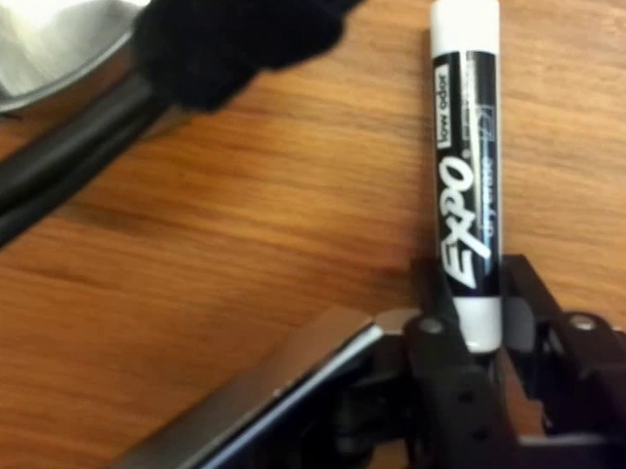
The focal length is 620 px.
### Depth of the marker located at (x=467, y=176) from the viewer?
The marker located at (x=467, y=176) sits about 6.3 inches away.

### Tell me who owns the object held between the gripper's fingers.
The photo doesn't show who owns it, so I can't tell.

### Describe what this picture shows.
A black robotic gripper has its fingers around one end of a black and white Expo marker over a wood-grain surface, with a shiny metallic object and a dark, blurry object at the upper left.

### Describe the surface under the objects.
It is a brown surface with a wood grain.

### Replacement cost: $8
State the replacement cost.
The replacement cost is $8.

